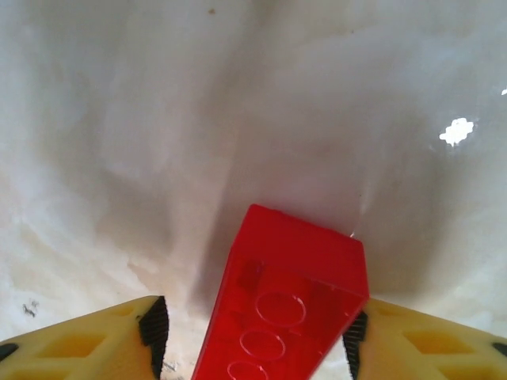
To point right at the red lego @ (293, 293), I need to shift 0.8cm right and 2.1cm up.
